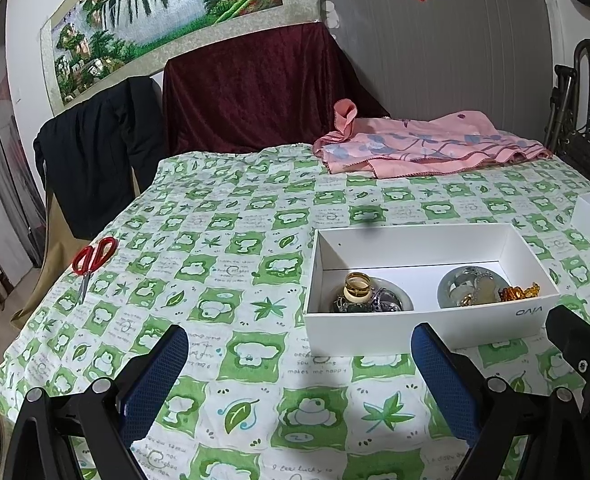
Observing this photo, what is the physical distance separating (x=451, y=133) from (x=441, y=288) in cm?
54.8

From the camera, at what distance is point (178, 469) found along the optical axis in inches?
4.56

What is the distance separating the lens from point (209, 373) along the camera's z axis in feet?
0.584

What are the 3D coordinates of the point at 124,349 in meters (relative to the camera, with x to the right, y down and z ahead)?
(-0.153, 0.096, 0.201)

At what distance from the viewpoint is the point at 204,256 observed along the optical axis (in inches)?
11.88

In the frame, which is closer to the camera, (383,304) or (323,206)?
(383,304)

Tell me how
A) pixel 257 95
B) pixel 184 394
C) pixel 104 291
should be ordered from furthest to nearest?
pixel 257 95 > pixel 104 291 > pixel 184 394

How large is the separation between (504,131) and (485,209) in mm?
571

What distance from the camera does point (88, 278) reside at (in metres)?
0.306

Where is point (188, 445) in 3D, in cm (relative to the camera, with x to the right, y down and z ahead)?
(-6.9, 12.9, 13.1)

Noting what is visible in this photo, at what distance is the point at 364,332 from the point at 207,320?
133 millimetres

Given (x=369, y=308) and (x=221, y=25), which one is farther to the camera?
(x=221, y=25)

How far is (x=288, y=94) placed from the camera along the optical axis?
549mm

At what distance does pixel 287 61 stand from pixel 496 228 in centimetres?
52.1

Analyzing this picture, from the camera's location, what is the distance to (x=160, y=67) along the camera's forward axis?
2.242 ft

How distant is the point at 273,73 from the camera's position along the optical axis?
20.75 inches

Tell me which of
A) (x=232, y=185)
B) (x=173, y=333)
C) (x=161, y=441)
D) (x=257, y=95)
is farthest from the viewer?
(x=257, y=95)

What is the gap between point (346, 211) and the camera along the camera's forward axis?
1.122 ft

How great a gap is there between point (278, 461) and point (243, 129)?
0.627 meters

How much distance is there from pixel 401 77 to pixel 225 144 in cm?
52.6

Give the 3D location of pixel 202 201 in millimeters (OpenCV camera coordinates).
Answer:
(-151, -63, 435)

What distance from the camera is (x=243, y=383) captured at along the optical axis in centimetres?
17.0

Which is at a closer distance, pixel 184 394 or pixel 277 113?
pixel 184 394
